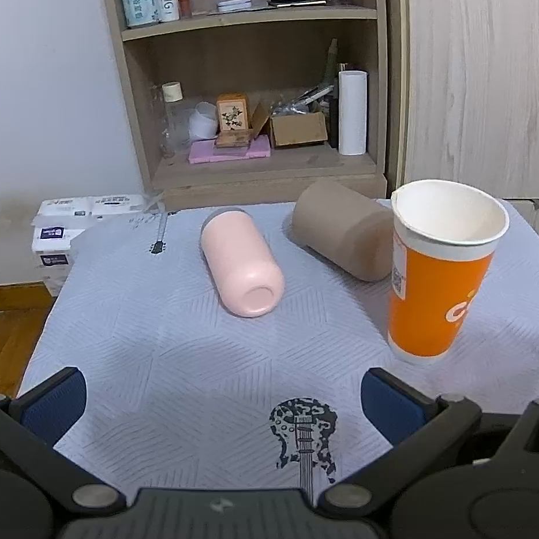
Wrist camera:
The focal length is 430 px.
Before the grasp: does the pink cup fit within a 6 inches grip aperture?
yes
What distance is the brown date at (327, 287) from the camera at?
I can't spot any brown date.
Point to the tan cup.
(340, 237)
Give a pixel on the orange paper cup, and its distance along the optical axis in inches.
(437, 278), 10.4 inches
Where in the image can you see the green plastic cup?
I can't see the green plastic cup here.
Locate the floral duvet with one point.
The camera can't see the floral duvet from here.
